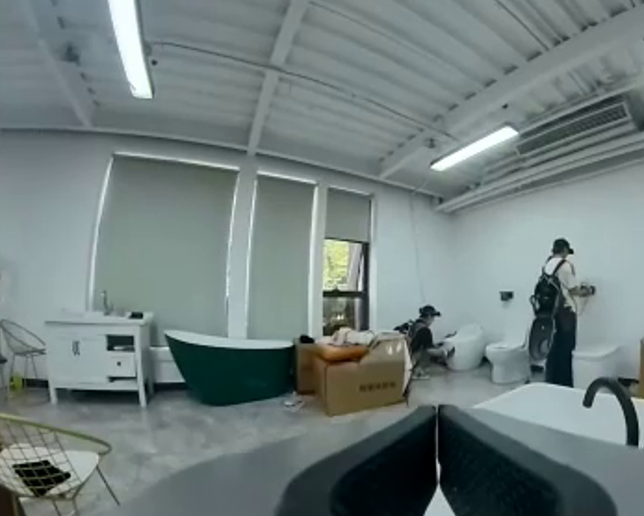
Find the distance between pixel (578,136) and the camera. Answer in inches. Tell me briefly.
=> Seen from the camera, pixel (578,136) lies at a depth of 68.6 in.
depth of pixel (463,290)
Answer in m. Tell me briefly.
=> Measured from the camera, pixel (463,290) is 3.858 m away.
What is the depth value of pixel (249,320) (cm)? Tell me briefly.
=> In camera coordinates, pixel (249,320) has a depth of 336.6 cm.
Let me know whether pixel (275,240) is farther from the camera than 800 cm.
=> No.
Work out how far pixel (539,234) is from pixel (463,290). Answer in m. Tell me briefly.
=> The vector from pixel (539,234) to pixel (463,290) has a length of 1.518 m.
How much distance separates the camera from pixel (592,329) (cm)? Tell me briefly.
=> The distance from the camera to pixel (592,329) is 191.3 cm.
